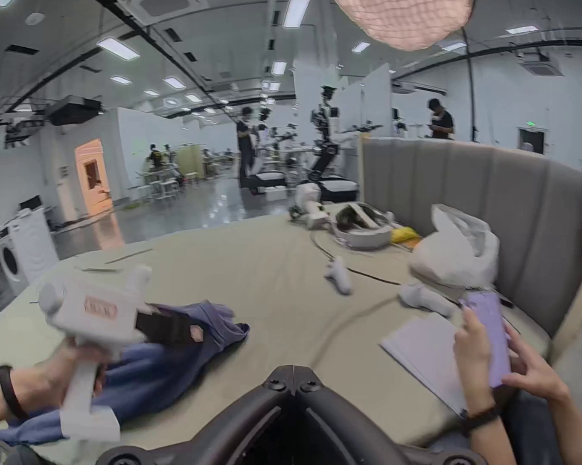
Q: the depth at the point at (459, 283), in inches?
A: approx. 19 inches
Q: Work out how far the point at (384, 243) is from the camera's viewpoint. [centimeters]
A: approx. 76 centimeters
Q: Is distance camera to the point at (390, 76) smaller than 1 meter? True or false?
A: false
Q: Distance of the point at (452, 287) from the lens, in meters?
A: approx. 0.51 meters
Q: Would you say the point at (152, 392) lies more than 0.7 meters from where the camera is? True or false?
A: false
